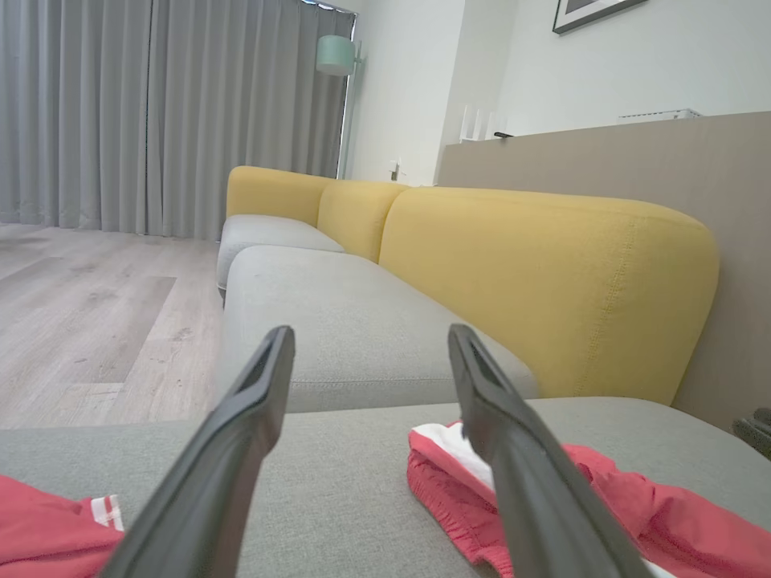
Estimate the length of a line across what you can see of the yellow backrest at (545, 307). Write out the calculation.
True size ≈ 41.6 cm
Edges: (539, 383), (554, 194)
Apparent size = sqrt((554 - 539)^2 + (383 - 194)^2) = 190 px
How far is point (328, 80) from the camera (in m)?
3.28
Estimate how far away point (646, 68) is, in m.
1.20
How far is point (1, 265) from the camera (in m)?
1.85
